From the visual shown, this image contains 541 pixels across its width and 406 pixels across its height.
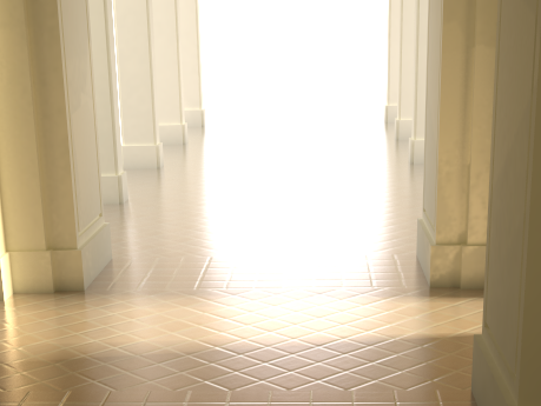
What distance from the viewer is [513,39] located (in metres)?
6.33

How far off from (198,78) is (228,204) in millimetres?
11909

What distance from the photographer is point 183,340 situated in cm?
874

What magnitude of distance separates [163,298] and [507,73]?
4.74 meters

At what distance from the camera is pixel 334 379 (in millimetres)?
7681

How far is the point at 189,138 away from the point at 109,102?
8946 mm

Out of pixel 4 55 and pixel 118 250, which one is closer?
pixel 4 55

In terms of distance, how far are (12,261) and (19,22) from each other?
2.30 m

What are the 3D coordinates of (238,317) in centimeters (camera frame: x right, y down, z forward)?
(-29, 105, 943)

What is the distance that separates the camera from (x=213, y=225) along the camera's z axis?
13.8 metres

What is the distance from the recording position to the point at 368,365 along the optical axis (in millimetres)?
7997

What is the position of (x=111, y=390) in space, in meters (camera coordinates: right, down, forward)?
(-1.18, 1.39, 7.54)

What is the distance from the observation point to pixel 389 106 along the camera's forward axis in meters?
26.7

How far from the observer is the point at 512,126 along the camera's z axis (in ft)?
20.7

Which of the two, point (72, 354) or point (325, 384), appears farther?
point (72, 354)

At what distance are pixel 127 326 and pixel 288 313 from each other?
4.86 ft

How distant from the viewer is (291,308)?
31.7 feet

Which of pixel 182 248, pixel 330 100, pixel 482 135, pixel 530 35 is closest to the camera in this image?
pixel 530 35

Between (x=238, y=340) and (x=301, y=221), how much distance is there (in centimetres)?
537

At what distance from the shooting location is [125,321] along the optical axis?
9353 millimetres

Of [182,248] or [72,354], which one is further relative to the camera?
[182,248]

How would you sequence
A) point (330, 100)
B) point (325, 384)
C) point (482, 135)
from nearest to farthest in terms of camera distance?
point (325, 384), point (482, 135), point (330, 100)

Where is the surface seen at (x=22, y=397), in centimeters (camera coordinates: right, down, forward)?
(-182, 142, 743)
